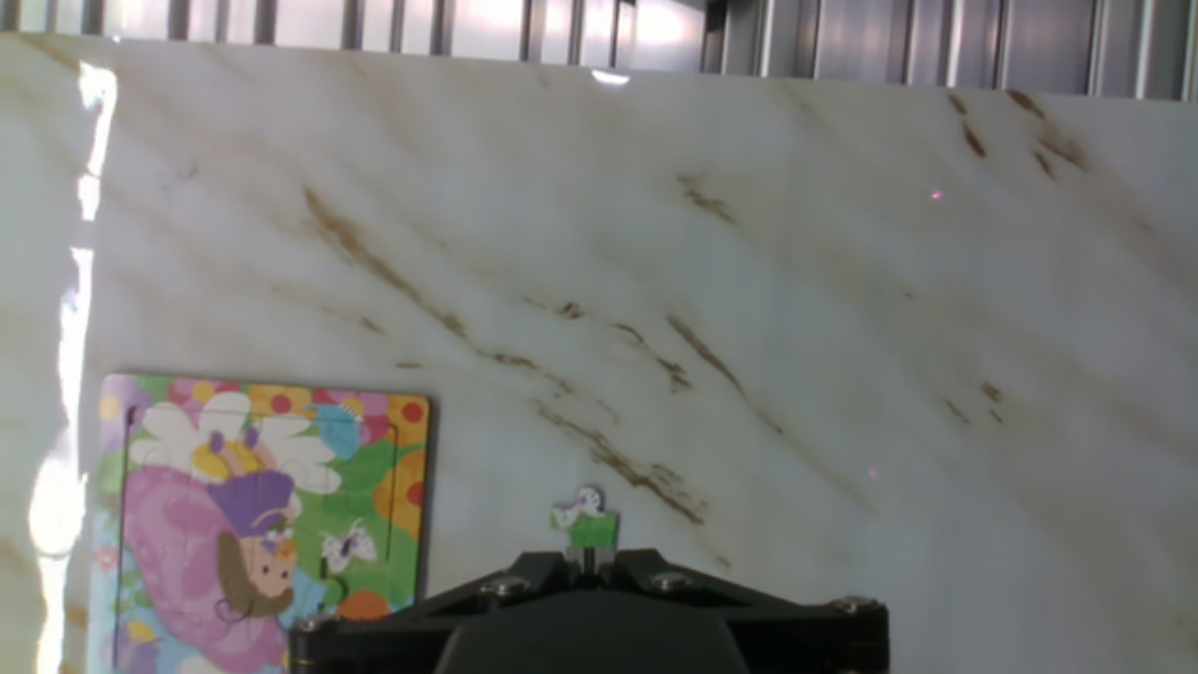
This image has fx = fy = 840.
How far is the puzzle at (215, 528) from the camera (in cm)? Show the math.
Actual size ~ 14.9 cm
Edge pixels: (93, 522), (420, 540)
Size in pixels = sqrt((420 - 93)**2 + (540 - 522)**2) = 327 px
Depth = focal length * actual size / size in pixels = 840 * 14.9 / 327 = 38.3 cm
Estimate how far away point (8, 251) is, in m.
0.384
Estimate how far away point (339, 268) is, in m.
0.377
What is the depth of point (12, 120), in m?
0.382
